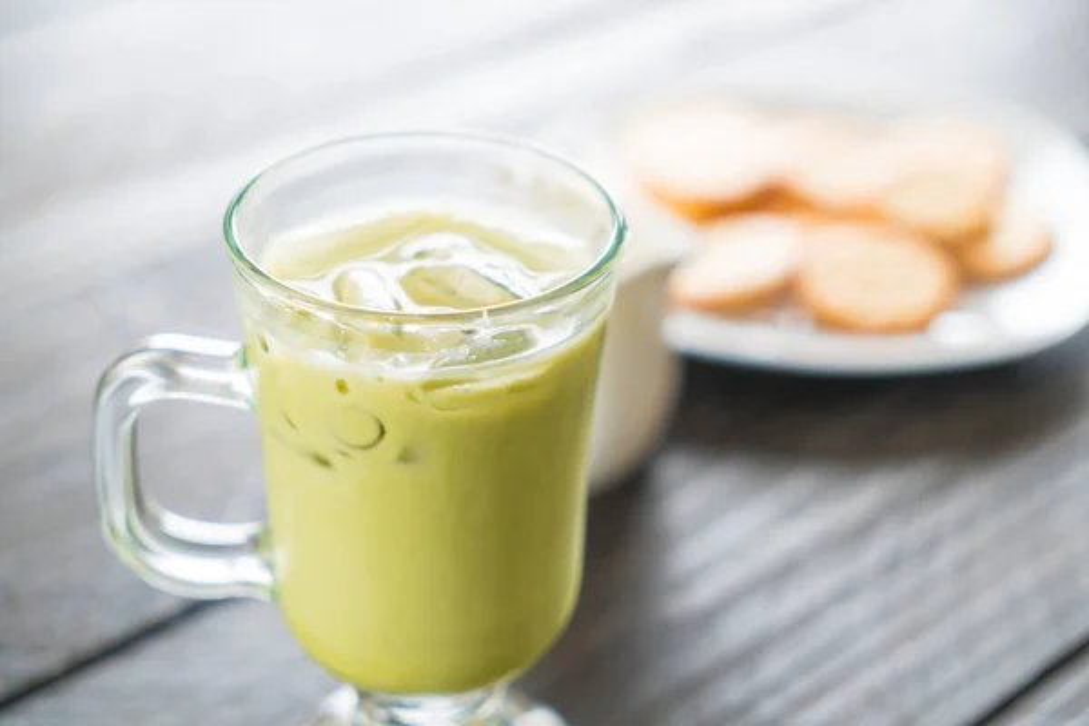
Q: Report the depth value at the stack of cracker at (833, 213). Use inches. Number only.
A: 26.7
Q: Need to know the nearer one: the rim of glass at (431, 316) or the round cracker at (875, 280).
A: rim of glass
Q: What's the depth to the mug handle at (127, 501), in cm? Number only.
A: 46.7
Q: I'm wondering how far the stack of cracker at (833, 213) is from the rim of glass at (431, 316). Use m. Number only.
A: 0.294
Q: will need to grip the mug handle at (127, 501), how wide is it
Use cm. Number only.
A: 3.7
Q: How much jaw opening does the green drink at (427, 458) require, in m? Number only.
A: 0.065
